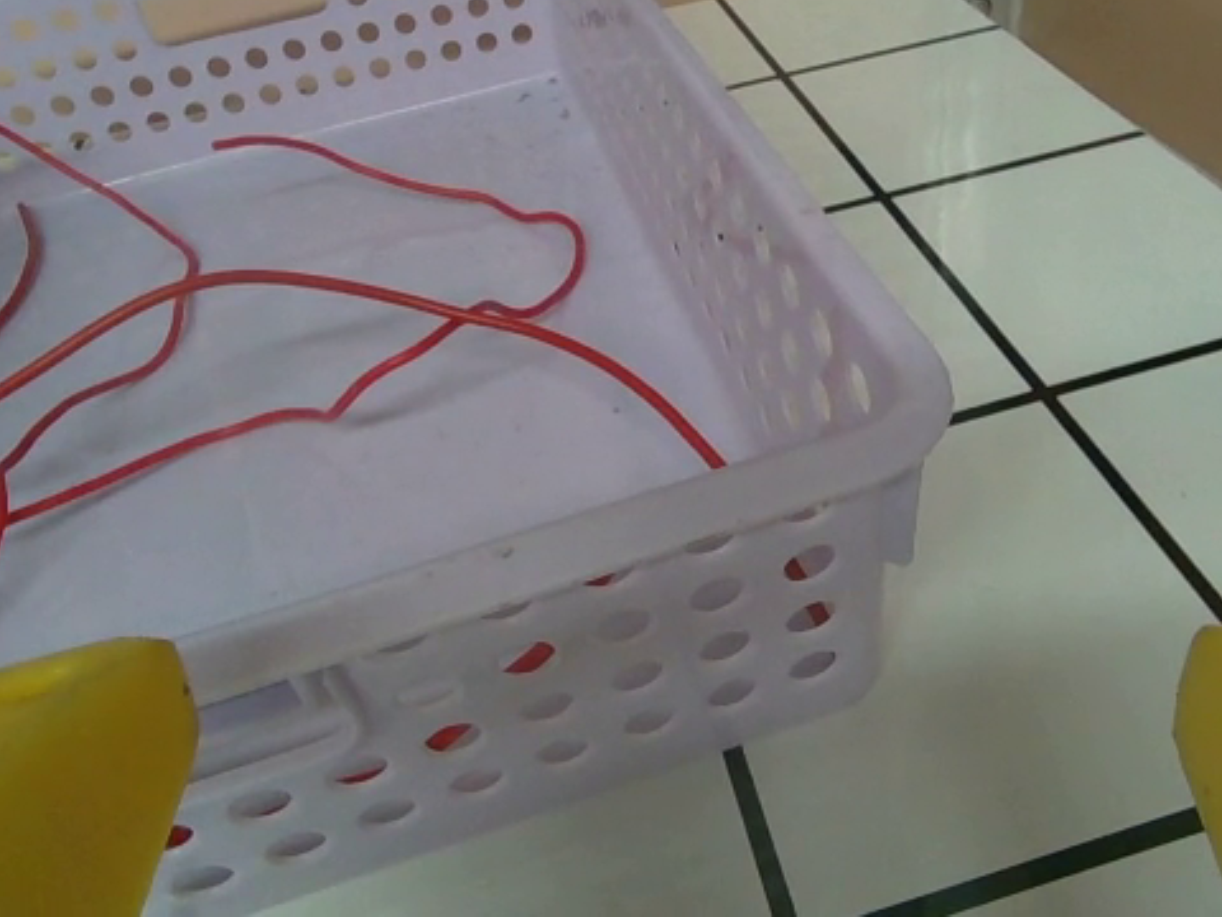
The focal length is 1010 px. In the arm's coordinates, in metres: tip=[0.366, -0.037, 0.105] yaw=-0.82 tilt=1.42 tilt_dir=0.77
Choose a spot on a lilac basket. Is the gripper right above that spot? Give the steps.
Lilac basket: at (815, 281)
Spot straight below the gripper: below the image
Gap right in the image ≈ 0.022 m
Gap up in the image ≈ 0.086 m
Image right, in the arm's axes = (cos(yaw), sin(yaw)) = (cos(-0.82), sin(-0.82)) = (0.682, -0.731)
Image up, in the arm's axes = (-sin(yaw), cos(yaw)) = (0.731, 0.682)
Move = gap right × image right + gap up × image up = 0.022 × (0.682, -0.731) + 0.086 × (0.731, 0.682) = (0.078, 0.043) m
Goal = tip + move = (0.366, -0.037) + (0.078, 0.043) = (0.444, 0.006) m
Distance to move = √(0.078² + 0.043²) = 0.089 m
Lined up (within 0.02 m)? 0.089 ≥ 0.02, so no
